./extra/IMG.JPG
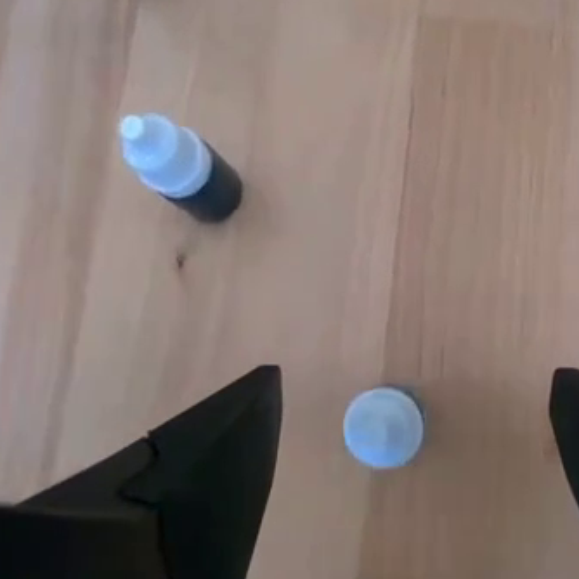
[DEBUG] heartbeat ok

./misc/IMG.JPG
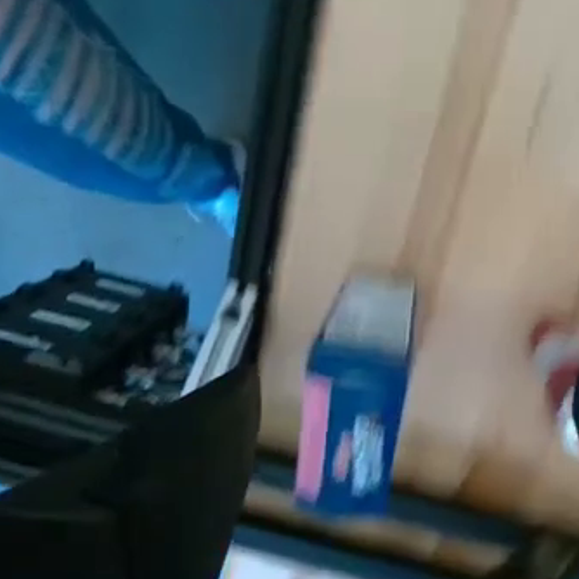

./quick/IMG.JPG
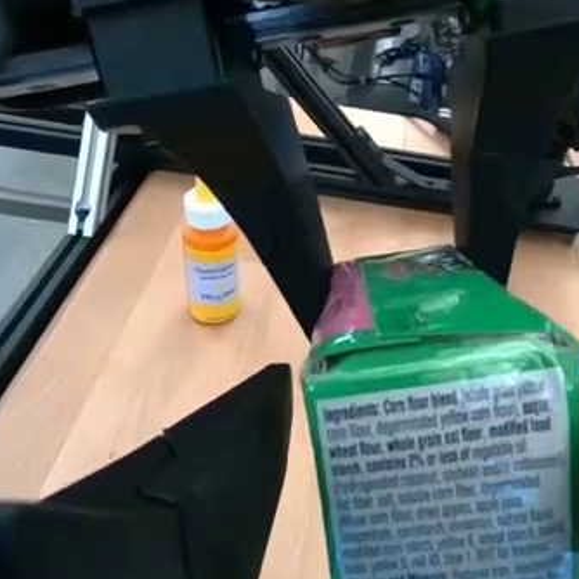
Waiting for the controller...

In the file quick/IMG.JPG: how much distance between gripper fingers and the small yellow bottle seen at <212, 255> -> 27.1 cm
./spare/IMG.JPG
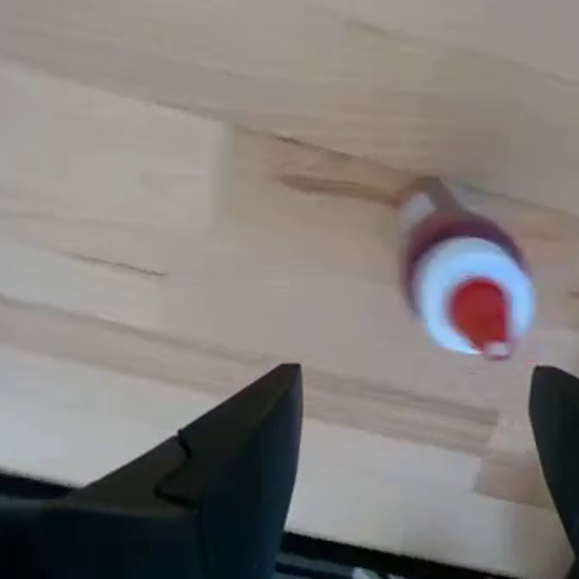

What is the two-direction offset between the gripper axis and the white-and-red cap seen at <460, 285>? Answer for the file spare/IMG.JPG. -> right: 1.1 cm, up: 1.0 cm
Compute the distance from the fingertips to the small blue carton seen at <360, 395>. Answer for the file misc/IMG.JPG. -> 11.1 cm
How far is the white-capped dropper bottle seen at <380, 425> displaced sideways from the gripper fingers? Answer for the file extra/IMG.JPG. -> left: 0.8 cm
